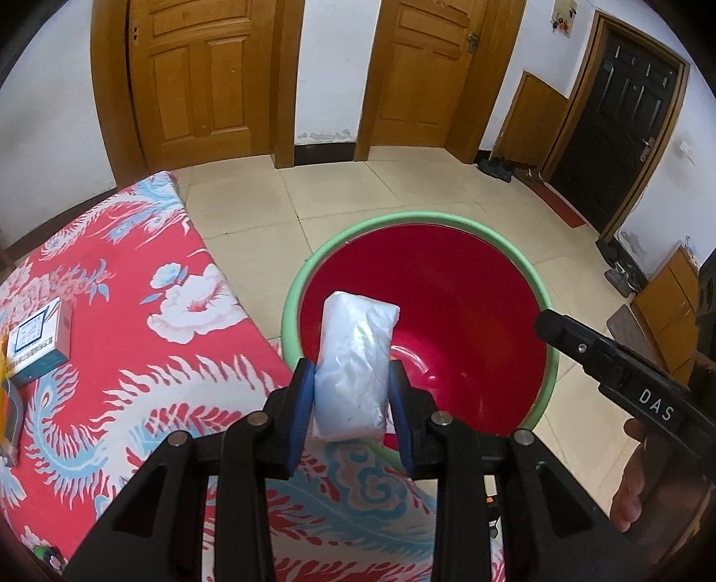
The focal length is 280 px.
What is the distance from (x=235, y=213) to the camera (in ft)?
3.484

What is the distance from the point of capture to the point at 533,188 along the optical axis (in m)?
1.778

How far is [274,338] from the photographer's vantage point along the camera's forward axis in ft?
2.490

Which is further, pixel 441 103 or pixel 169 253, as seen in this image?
pixel 441 103

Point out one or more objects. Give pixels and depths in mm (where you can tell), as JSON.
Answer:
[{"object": "white plastic-wrapped packet", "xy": [353, 363], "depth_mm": 115}, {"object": "red floral cloth", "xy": [134, 358], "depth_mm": 127}, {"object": "dark door", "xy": [625, 116]}]

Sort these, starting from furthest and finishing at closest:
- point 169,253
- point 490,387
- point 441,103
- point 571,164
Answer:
point 571,164
point 441,103
point 490,387
point 169,253

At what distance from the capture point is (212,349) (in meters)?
0.141

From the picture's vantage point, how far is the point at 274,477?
6.5 cm

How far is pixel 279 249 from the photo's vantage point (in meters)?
0.970

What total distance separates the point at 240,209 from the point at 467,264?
106.0 cm

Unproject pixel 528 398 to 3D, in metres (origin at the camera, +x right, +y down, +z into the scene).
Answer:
(0.154, 0.091, 0.198)

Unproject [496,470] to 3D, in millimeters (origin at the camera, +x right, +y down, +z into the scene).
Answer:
(43, 53, 63)

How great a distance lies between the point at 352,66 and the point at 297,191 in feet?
2.302

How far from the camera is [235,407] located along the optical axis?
123 mm

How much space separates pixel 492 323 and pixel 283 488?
28.3 cm

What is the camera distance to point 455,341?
0.380 metres

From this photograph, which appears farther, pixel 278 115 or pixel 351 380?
pixel 278 115

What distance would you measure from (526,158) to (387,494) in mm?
2584
